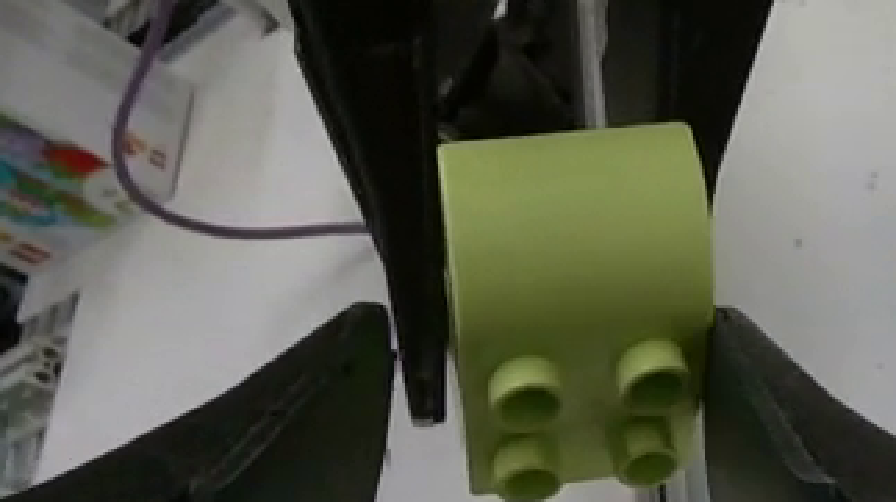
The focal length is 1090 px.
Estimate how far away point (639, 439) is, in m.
0.139
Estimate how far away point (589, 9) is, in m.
0.631
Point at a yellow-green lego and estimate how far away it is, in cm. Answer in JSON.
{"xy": [581, 242], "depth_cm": 13.2}
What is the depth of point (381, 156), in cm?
15.6
